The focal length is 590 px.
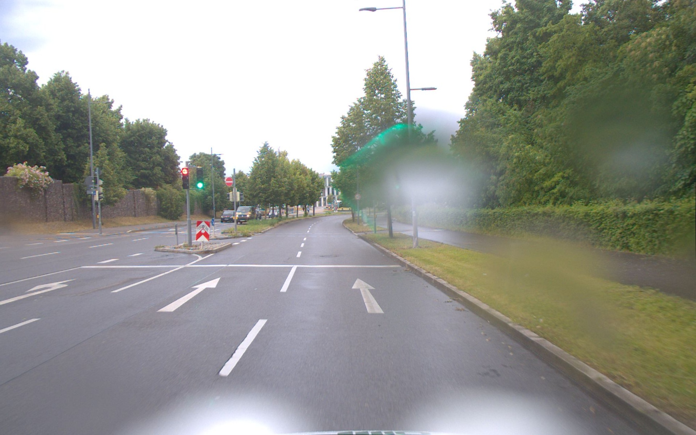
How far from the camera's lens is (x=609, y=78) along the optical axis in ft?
75.9

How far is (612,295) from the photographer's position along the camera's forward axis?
837 cm

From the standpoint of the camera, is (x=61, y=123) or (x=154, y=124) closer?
(x=61, y=123)

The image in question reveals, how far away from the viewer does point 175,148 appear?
78772 millimetres

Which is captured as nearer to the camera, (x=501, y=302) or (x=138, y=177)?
(x=501, y=302)

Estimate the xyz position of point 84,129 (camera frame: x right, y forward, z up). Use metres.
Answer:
(-25.04, 54.48, 7.53)

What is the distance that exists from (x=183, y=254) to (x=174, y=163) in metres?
61.6

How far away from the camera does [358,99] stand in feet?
101

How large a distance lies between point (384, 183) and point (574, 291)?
20.4 m

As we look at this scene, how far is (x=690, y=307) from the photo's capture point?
6.77 m

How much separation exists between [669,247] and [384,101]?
57.8 ft

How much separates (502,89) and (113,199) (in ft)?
106

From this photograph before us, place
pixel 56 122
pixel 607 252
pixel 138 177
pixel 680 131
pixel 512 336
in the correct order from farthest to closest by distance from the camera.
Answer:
pixel 138 177, pixel 56 122, pixel 680 131, pixel 607 252, pixel 512 336

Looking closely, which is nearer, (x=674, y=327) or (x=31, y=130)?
(x=674, y=327)

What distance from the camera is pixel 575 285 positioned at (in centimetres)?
963

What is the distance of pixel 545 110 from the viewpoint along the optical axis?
97.9 feet

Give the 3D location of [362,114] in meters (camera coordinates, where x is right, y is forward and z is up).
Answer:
(0.44, 29.72, 4.80)

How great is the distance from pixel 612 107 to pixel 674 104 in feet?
15.0

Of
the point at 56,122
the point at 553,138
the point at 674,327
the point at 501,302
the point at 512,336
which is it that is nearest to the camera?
the point at 674,327

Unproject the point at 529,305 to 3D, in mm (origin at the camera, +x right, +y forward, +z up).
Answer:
(2575, 8579, -1281)

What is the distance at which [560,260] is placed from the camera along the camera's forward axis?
44.4ft

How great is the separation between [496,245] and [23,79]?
138ft

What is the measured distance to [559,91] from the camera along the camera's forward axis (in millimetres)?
31938
